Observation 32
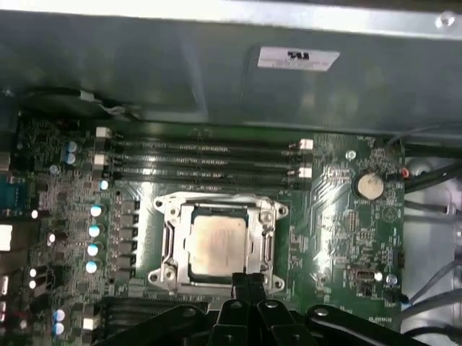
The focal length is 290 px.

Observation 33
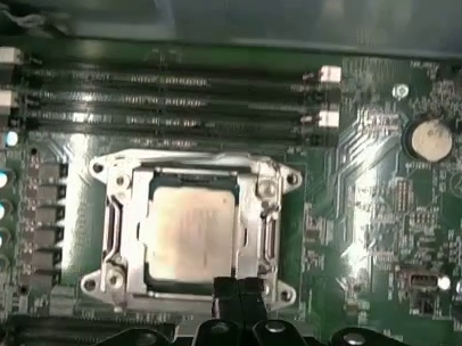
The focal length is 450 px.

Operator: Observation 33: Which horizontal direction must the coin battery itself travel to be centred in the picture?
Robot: left
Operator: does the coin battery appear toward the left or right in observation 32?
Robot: right
